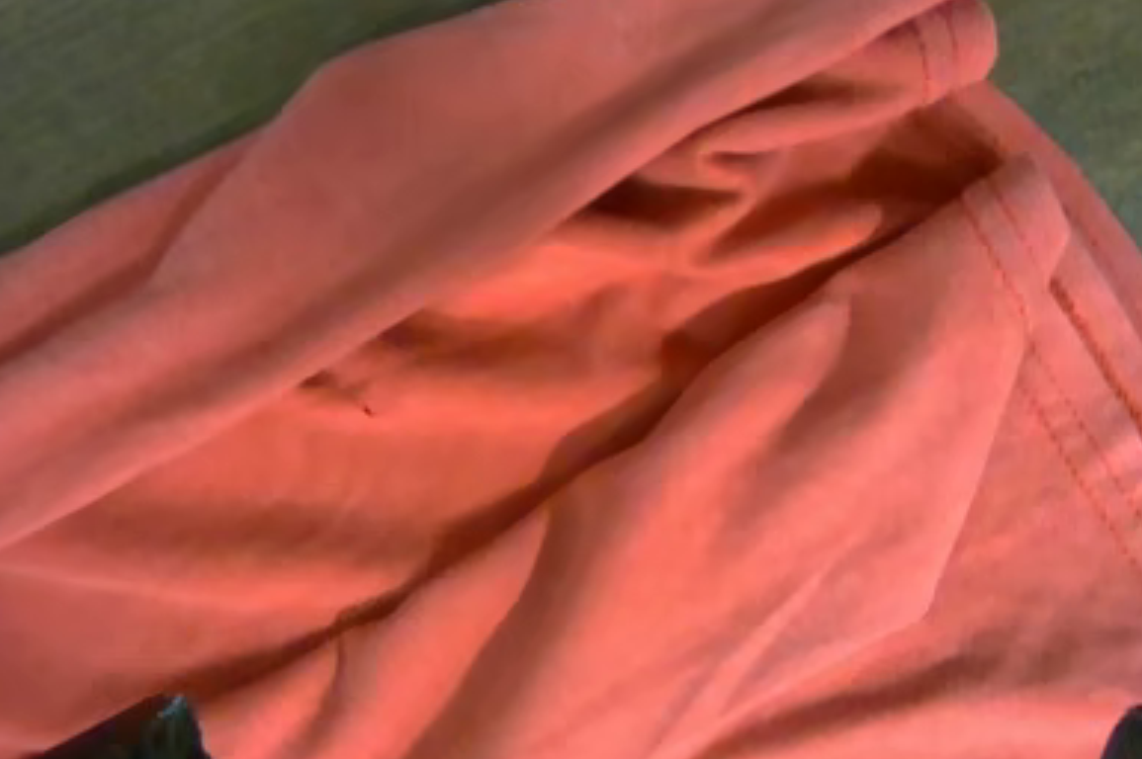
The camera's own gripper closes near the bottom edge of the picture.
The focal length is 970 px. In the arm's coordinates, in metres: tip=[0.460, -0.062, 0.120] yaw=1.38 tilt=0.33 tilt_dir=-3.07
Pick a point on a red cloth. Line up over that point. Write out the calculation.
Red cloth: at (597, 431)
Where the gripper would land: (700, 503)
Offset right in the image ≈ -0.024 m
Offset up in the image ≈ 0.013 m
Image right, in the arm's axes = (cos(yaw), sin(yaw)) = (cos(1.38), sin(1.38)) = (0.190, 0.982)
Image up, in the arm's axes = (-sin(yaw), cos(yaw)) = (-0.982, 0.190)
Move = offset right · image right + offset up · image up = -0.024 · (0.190, 0.982) + 0.013 · (-0.982, 0.190) = (-0.017, -0.021) m
Goal = tip + move = (0.460, -0.062) + (-0.017, -0.021) = (0.443, -0.083) m
Distance to move = √((-0.017)² + (-0.021)²) = 0.027 m
Lined up before the move (within 0.02 m)? 0.027 ≥ 0.02, so no
